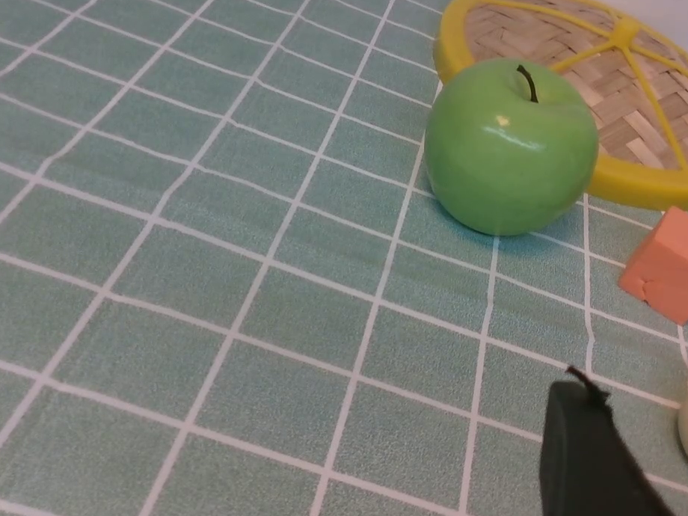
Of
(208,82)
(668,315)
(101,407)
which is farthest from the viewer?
(208,82)

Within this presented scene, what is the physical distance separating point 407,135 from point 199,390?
193 millimetres

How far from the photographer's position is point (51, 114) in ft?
1.012

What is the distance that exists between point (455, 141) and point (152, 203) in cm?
13.1

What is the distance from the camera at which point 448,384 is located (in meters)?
0.260

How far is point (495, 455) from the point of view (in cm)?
24.3

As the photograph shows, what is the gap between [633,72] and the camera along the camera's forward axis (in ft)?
1.346

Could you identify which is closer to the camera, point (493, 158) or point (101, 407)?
point (101, 407)

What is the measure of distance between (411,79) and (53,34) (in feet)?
0.634

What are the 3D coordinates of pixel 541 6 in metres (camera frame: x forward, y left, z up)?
(0.444, -0.131, 0.168)

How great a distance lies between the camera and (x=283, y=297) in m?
0.270

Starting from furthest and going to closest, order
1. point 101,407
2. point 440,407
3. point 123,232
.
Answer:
point 123,232, point 440,407, point 101,407

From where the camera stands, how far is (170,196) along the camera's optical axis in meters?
0.292

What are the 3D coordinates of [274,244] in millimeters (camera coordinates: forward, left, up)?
(287, 29, 6)

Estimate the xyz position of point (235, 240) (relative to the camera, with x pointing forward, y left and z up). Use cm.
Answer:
(28.4, 4.5, 0.7)

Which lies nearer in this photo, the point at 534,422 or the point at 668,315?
the point at 534,422

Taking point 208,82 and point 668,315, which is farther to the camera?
point 208,82

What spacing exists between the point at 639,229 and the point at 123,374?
0.274m

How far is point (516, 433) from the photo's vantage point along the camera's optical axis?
9.92 inches

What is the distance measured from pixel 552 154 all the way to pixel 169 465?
19.2 centimetres

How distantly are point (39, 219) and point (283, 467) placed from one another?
0.134 m

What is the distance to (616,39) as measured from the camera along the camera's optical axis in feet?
1.396

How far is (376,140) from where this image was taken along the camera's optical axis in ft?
1.166
